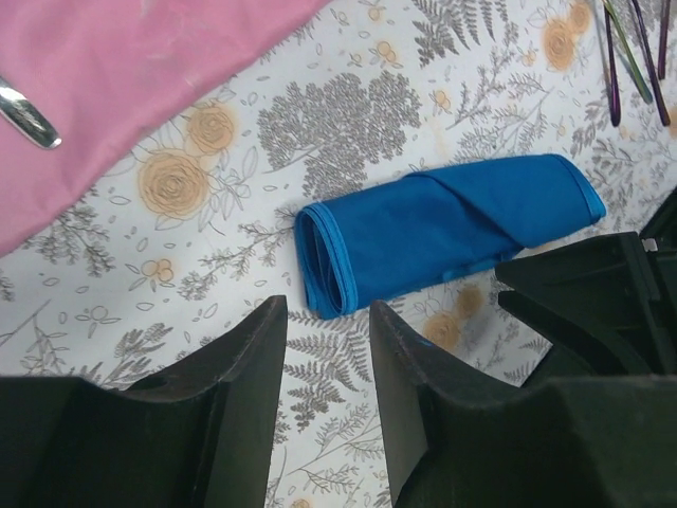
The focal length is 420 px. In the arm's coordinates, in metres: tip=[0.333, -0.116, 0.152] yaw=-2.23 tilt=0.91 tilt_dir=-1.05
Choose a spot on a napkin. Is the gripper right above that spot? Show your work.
Napkin: pixel (428, 228)
Going straight down, the gripper lands at: (238, 275)
Error right in the image ≈ 0.132 m
Error up in the image ≈ 0.031 m
Image right, in the arm's axes = (cos(yaw), sin(yaw)) = (cos(-2.23), sin(-2.23)) = (-0.612, -0.790)
Image up, in the arm's axes = (-sin(yaw), cos(yaw)) = (0.790, -0.612)
Move = error right × image right + error up × image up = 0.132 × (-0.612, -0.790) + 0.031 × (0.790, -0.612) = (-0.056, -0.123) m
Target = tip + move = (0.333, -0.116) + (-0.056, -0.123) = (0.277, -0.239) m
Length of the move = √((-0.056)² + (-0.123)²) = 0.135 m
Lined up (within 0.02 m)? 0.135 ≥ 0.02, so no
